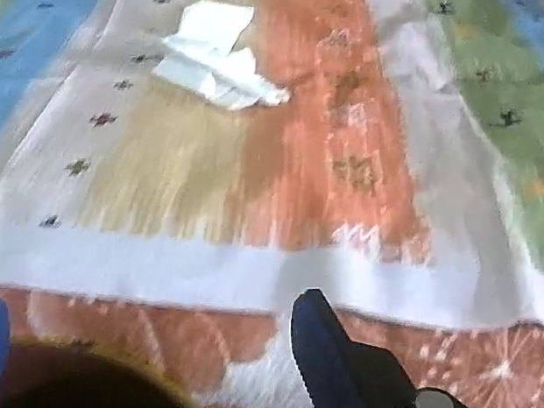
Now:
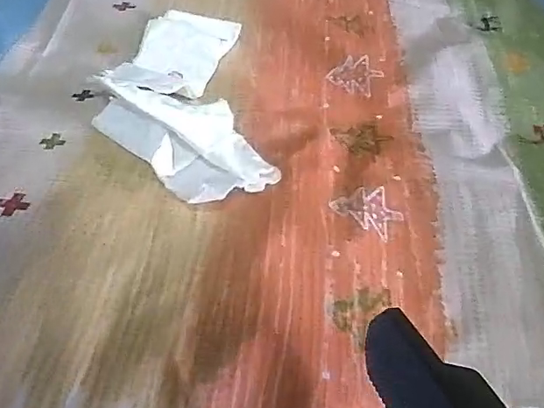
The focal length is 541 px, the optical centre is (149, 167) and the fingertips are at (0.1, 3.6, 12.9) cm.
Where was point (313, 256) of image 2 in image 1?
[316, 138]
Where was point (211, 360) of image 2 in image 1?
[256, 189]
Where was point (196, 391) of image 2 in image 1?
[249, 205]
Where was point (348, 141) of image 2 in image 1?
[336, 81]
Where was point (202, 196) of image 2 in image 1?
[238, 104]
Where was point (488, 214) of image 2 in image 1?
[439, 119]
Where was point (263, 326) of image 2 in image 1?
[287, 171]
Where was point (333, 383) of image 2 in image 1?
[337, 200]
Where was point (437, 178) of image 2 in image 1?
[400, 99]
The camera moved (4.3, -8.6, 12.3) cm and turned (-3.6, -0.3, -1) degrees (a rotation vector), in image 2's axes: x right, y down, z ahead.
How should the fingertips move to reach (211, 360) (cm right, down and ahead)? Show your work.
In image 1: (256, 189)
Lens distortion: small
Corrected for the turn = (256, 189) rotated by (3.6, 0.3, 1) degrees = (259, 157)
Disparity in y = 157 − 360 = -203 px
Pixels from centre = 157 − 167 = -10 px
Depth = (focal length × move down − pixels from centre × move ahead) ÷ disparity = (541 × (-8.6) − (-10) × 12.3) ÷ (-203) = (-4652.6 − (-123)) ÷ (-203) = -4529.6 ÷ (-203) = 22.3 cm
Right of the camera ≈ 2.7 cm
Down from the camera ≈ 8.4 cm
Offset = (right, down, depth) − fingertips = (2.7, 8.4, 22.3) − (0.1, 3.6, 12.9) = (2.6, 4.8, 9.4) cm
If I closed now, would that point be between the fingertips? no
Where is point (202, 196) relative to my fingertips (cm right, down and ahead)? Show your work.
In image 1: (238, 104)
Lens distortion: small
Corrected for the turn = (238, 104) rotated by (3.6, 0.3, 1) degrees = (243, 71)
Disparity in y = 71 − 196 = -125 px
Pixels from centre = 71 − 167 = -96 px
Depth = (focal length × move down − pixels from centre × move ahead) ÷ disparity = (541 × (-8.6) − (-96) × 12.3) ÷ (-125) = (-4652.6 − (-1180.8)) ÷ (-125) = -3471.8 ÷ (-125) = 27.8 cm
Right of the camera = (x − centre x) × depth ÷ focal length = (202 − 149) × 27.8 ÷ 541 = 2.7 cm
Down from the camera = (y − centre y) × depth ÷ focal length = (196 − 167) × 27.8 ÷ 541 = 1.5 cm
Offset = (right, down, depth) − fingertips = (2.7, 1.5, 27.8) − (0.1, 3.6, 12.9) = (2.6, -2.1, 14.9) cm
If I closed now, would that point be between the fingertips? no
